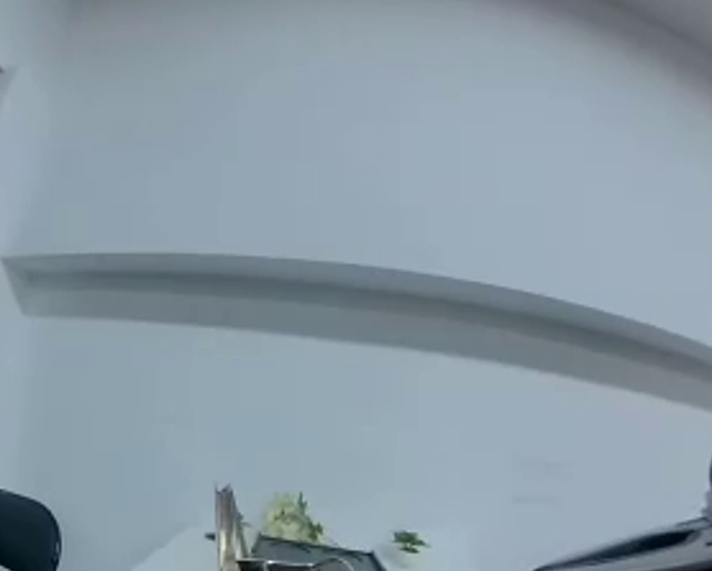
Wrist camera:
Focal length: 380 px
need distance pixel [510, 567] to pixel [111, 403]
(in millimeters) That's roughly 1250 millimeters.
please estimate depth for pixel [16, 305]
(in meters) I'd say 0.931 meters.
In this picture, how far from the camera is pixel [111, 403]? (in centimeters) 91.4 centimeters from the camera.
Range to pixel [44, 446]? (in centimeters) Somewhere near 82.9 centimeters.
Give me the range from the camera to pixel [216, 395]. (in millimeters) Roughly 968 millimeters from the viewpoint.
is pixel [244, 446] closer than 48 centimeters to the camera no
